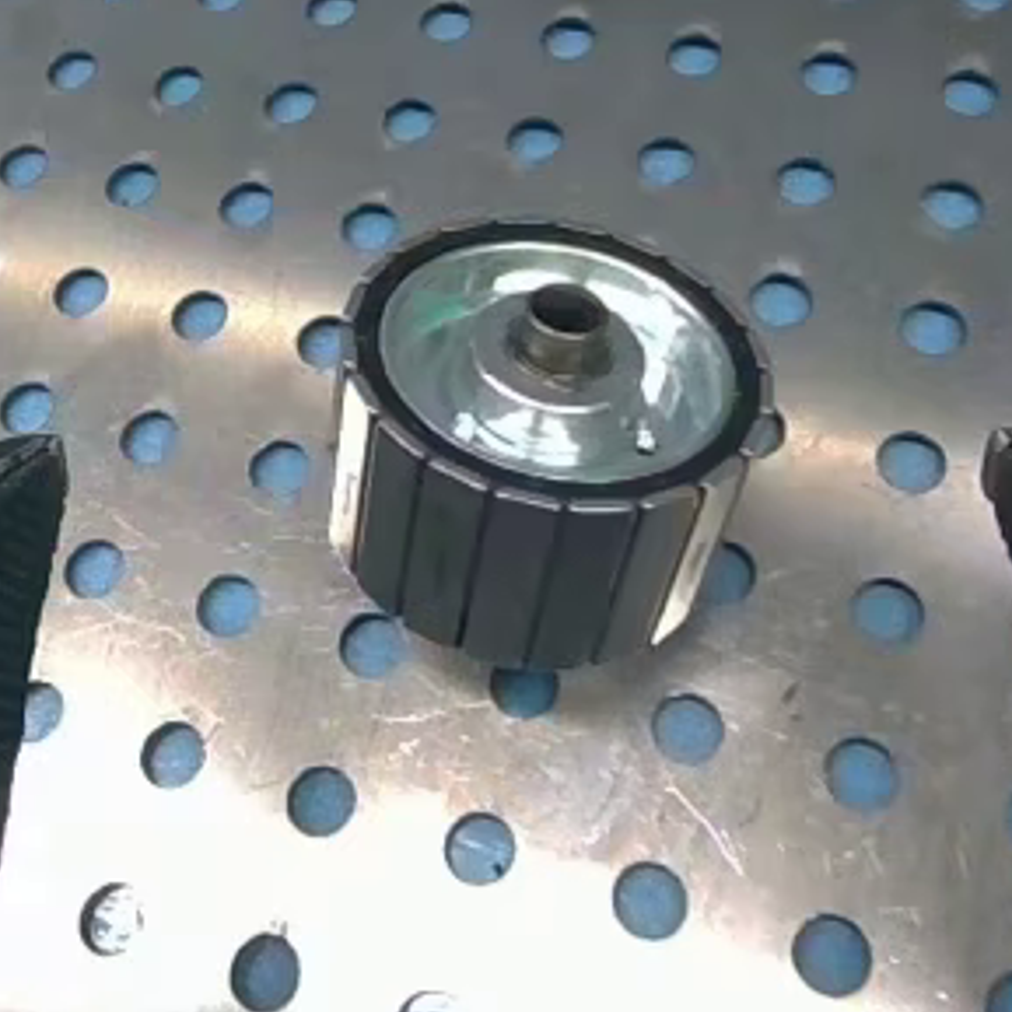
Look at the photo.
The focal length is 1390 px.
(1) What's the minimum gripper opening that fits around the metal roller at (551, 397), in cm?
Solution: My estimate is 4.1 centimeters.
